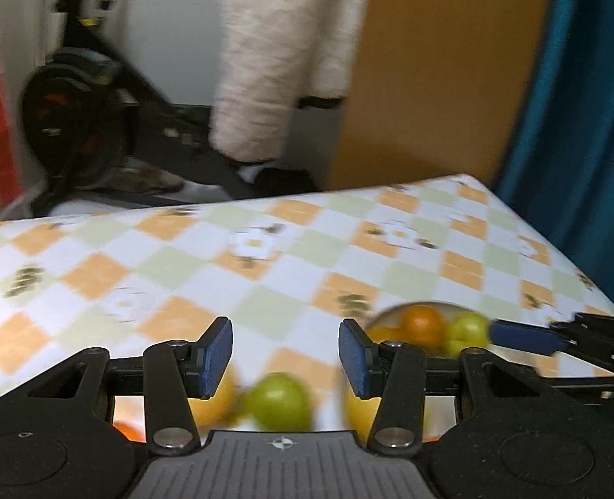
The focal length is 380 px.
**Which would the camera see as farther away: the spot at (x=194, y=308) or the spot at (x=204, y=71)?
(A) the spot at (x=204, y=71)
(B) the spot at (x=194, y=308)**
(A) the spot at (x=204, y=71)

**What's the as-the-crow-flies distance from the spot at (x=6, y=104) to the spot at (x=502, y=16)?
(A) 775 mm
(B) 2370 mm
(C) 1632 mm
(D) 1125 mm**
(D) 1125 mm

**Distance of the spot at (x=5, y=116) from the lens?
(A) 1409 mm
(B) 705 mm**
(B) 705 mm

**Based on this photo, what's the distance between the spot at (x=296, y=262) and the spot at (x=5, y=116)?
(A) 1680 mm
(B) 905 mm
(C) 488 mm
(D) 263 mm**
(B) 905 mm

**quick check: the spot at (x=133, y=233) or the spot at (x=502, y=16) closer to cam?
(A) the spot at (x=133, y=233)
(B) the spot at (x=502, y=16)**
(A) the spot at (x=133, y=233)

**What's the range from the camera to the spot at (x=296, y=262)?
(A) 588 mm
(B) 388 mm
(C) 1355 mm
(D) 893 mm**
(B) 388 mm

